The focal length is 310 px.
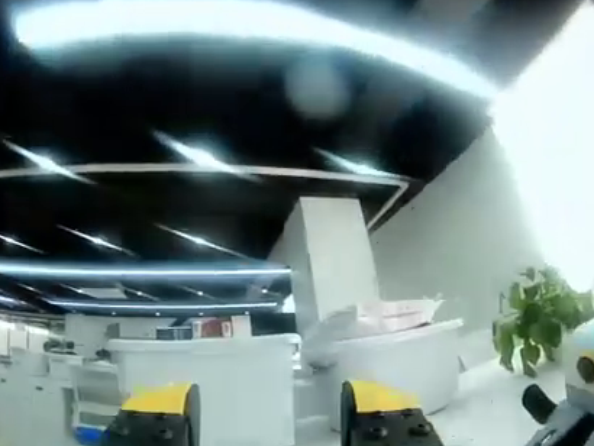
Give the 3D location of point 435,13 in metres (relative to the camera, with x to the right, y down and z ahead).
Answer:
(1.053, -1.544, 1.700)

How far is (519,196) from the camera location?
2.184 meters

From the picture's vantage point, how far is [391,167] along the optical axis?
329.9 centimetres

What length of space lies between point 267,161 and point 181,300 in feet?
11.686

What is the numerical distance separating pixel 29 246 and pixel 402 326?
510.7 cm

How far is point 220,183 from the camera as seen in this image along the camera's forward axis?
3177 mm

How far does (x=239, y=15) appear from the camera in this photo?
5.165ft

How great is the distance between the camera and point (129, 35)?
162.3 centimetres

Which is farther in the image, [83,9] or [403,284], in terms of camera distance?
[403,284]

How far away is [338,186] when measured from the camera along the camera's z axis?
3497 millimetres

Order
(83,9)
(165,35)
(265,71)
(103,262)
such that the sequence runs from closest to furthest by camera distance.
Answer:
(83,9), (165,35), (265,71), (103,262)

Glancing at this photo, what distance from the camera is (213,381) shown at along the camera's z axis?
1.810 ft

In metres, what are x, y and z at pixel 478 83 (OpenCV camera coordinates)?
(1.520, -1.157, 2.014)

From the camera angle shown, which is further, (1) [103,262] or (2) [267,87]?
(1) [103,262]

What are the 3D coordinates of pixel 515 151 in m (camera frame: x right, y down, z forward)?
(1.984, -0.662, 2.202)

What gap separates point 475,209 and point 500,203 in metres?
0.325

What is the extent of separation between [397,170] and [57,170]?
140.99 inches

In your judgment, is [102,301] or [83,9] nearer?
[83,9]

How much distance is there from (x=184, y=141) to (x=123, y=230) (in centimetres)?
184.4

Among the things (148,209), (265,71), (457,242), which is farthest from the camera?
(148,209)

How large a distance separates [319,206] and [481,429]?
9.727ft

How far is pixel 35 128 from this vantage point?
1994mm

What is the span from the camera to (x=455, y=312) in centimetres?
287.0
